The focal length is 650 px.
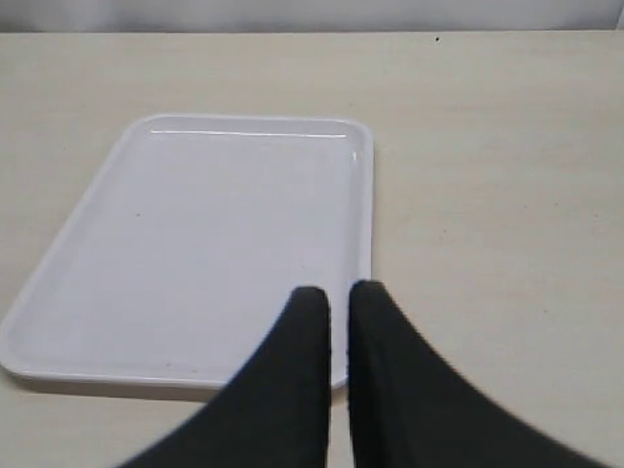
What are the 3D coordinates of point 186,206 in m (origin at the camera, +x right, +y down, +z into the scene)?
(-0.090, -0.020, 0.467)

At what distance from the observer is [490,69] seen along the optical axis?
2.089 ft

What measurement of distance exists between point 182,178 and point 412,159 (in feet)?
0.59

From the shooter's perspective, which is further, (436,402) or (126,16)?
(126,16)

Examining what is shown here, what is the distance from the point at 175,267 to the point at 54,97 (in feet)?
0.92

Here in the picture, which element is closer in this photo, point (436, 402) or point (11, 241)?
point (436, 402)

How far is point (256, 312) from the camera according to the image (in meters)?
0.39

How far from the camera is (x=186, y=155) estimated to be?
1.697 ft

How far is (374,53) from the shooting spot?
2.196 ft

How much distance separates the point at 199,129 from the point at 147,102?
0.08m

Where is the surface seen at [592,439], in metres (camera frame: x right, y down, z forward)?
(0.135, 0.098, 0.325)

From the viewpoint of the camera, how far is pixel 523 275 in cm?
41.2

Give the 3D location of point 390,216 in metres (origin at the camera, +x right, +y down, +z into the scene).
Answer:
(0.055, -0.012, 0.458)

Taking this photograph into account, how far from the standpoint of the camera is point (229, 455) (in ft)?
0.21

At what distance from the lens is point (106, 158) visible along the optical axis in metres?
0.50

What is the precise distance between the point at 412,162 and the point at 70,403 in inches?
11.74

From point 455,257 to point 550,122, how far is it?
20.6 centimetres

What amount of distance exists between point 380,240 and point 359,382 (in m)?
0.34

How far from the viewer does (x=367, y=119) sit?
22.14 inches

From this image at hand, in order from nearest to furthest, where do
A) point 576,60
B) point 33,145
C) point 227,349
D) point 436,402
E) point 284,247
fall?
point 436,402
point 227,349
point 284,247
point 33,145
point 576,60

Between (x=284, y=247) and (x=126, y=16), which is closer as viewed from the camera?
(x=284, y=247)

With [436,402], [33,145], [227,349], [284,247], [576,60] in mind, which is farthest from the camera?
[576,60]

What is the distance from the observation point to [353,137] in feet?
1.74
